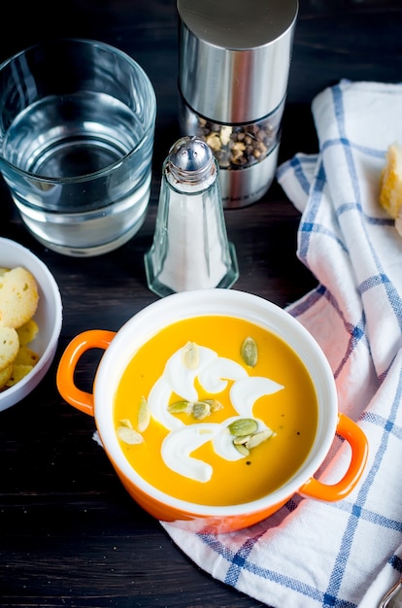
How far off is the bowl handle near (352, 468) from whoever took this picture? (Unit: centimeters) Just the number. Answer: 62.1
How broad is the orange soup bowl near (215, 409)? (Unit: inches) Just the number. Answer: 6.4
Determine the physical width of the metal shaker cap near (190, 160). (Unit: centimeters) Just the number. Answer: 2.5
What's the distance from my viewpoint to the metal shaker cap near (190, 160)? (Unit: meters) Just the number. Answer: 0.648
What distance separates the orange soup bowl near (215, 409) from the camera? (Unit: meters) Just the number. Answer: 0.641
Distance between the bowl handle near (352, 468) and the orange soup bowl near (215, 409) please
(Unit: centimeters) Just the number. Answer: 7.6
